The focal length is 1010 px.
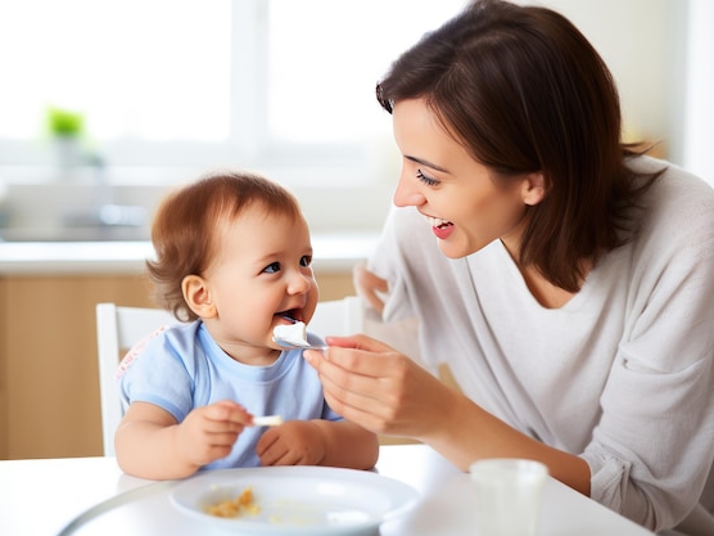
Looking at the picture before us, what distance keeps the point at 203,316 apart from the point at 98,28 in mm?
2211

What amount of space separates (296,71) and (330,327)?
76.6 inches

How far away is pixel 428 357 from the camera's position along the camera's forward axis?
1.78 m

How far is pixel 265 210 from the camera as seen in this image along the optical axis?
129 cm

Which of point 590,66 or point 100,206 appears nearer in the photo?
point 590,66

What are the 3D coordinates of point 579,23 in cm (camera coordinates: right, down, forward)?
(71, -78, 322)

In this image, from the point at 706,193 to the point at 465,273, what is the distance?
40 cm

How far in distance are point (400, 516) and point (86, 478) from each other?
37cm

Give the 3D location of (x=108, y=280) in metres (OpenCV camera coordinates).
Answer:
(-0.59, 0.03, 2.39)

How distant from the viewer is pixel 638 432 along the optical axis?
1.39m

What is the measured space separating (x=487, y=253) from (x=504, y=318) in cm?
11

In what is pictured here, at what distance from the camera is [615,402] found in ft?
4.60

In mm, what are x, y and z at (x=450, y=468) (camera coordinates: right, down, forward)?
(109, 235, 1186)

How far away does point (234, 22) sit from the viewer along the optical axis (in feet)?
11.0

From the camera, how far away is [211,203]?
1297 millimetres

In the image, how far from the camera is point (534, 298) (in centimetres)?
156

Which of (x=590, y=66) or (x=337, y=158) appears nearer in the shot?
(x=590, y=66)

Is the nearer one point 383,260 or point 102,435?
point 383,260

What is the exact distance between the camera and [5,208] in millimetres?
3035

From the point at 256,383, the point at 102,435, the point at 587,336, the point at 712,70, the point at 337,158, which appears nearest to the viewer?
the point at 256,383

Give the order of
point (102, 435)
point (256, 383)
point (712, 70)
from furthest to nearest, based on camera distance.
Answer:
point (712, 70) → point (102, 435) → point (256, 383)

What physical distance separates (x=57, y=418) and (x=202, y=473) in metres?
1.42

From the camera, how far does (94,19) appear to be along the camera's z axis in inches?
128
